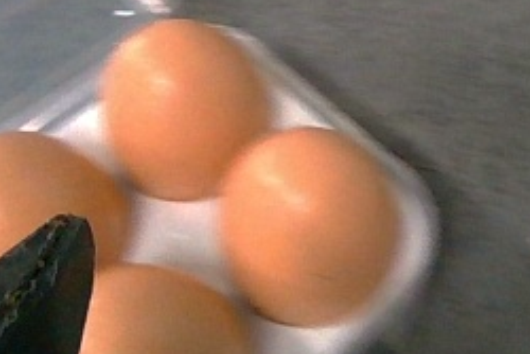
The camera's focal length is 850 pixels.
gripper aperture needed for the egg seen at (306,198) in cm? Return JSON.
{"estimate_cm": 4.0}

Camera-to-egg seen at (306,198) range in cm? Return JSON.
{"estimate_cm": 18.1}

